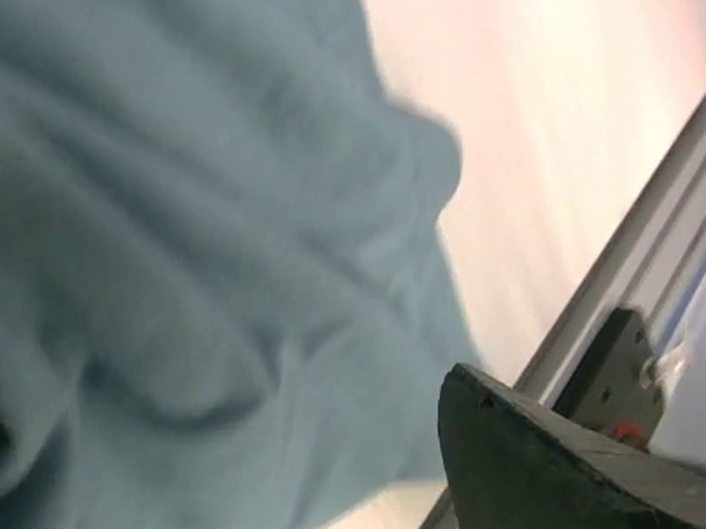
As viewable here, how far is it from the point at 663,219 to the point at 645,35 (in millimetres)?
93

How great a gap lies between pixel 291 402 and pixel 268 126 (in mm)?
74

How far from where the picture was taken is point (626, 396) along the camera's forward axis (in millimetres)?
374

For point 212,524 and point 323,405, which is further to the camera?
point 323,405

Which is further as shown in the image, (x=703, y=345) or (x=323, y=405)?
(x=703, y=345)

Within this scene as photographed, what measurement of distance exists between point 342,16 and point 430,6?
0.05 meters

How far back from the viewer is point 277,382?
0.20m

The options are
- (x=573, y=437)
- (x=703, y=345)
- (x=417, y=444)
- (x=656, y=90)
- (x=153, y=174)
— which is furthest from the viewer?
(x=703, y=345)

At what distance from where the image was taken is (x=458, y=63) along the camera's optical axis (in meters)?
0.28

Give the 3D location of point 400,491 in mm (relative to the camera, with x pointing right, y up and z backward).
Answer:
(15, -79, -267)

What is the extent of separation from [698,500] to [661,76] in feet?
1.20

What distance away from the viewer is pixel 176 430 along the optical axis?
0.17 meters

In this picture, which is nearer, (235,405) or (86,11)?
(86,11)

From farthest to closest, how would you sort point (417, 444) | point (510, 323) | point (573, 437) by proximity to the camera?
point (510, 323) > point (417, 444) > point (573, 437)

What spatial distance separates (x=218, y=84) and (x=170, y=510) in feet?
0.34

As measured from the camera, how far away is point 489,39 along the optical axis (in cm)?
29.2

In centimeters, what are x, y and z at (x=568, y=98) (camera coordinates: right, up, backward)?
(8.8, 6.9, -34.1)

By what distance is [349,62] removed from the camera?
0.730 feet

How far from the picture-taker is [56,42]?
140mm

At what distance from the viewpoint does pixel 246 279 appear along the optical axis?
0.609ft

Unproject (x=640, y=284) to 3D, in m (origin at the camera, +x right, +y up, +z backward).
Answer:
(0.138, -0.010, -0.403)

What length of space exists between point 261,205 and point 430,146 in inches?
3.21

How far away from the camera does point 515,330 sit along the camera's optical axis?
0.32m
